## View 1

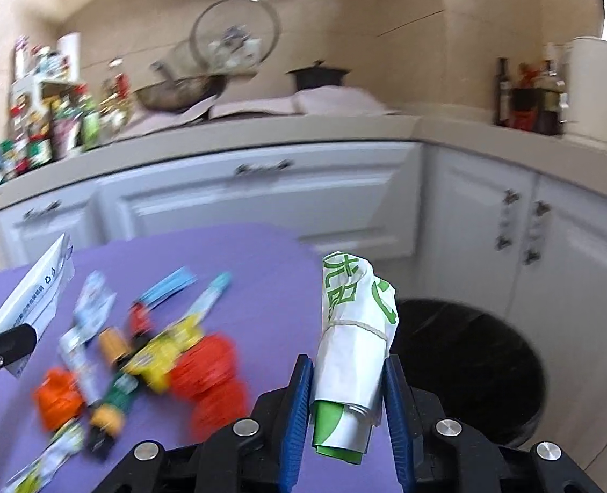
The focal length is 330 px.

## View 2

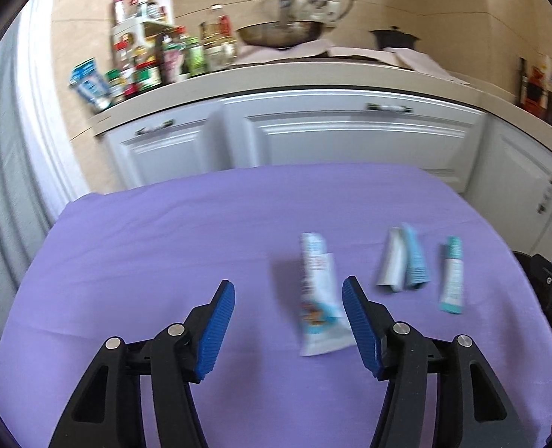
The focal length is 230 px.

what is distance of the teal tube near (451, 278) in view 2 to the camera 168 millimeters
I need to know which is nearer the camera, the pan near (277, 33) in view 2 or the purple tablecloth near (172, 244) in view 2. The purple tablecloth
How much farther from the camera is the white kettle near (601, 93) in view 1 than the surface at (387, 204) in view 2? 135 millimeters
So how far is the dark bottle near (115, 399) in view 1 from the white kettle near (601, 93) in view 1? 871 millimeters
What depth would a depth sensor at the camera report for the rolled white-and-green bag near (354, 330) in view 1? 115 millimeters
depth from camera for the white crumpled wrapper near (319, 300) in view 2 156 millimeters
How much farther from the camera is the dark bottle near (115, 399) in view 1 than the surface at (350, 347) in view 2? 41 millimeters
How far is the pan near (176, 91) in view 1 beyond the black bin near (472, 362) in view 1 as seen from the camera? 399 millimeters
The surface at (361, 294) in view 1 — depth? 127 millimeters
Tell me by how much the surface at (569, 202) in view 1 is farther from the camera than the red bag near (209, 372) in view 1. 209 millimeters
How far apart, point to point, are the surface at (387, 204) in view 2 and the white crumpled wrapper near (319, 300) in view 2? 185 millimeters
